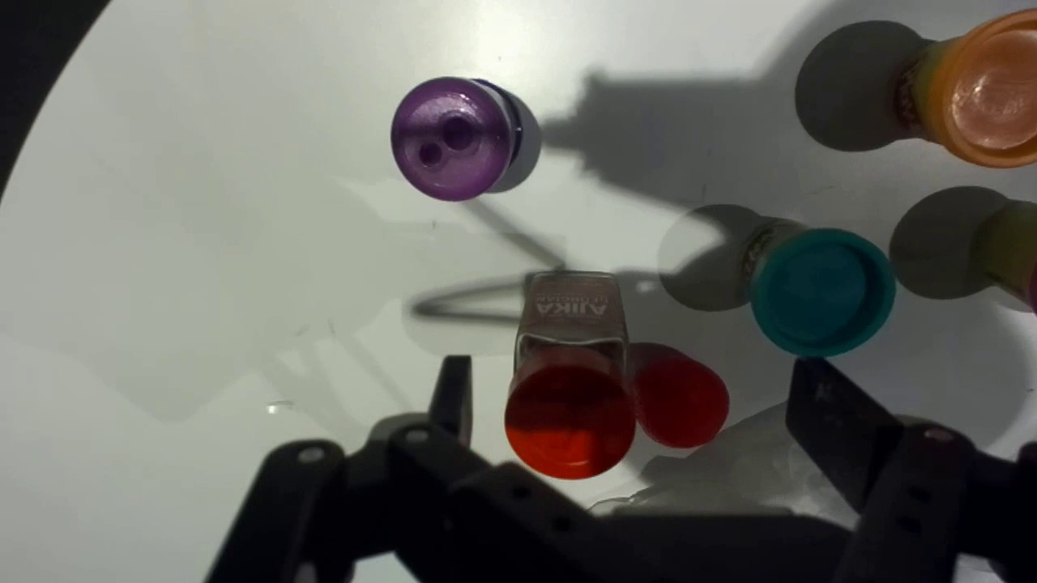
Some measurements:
<question>I need the width of the red cap @ <570, 423>.</question>
<answer>About 4.2 cm.</answer>
<question>Does the width of the purple-lidded cup @ <455, 120> exceed 3 cm? (Y/N)</question>
<answer>Y</answer>
<question>What's nearer the camera in this picture, the teal-lidded cup @ <819, 282> or the red cap @ <570, 423>?</question>
<answer>Should be the red cap.</answer>
